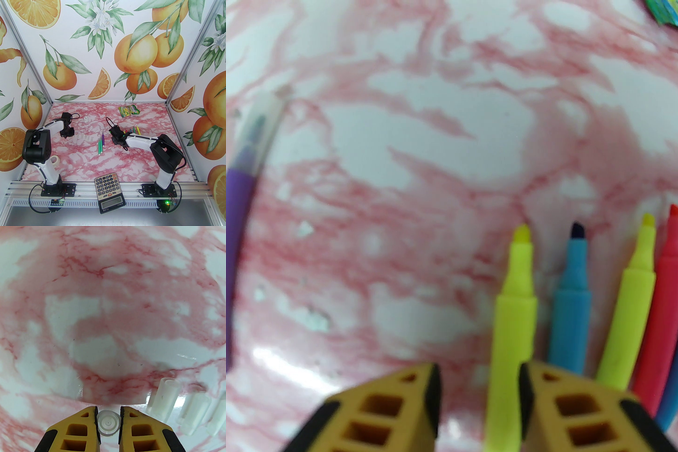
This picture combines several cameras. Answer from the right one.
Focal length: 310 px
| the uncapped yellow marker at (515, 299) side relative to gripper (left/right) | right |
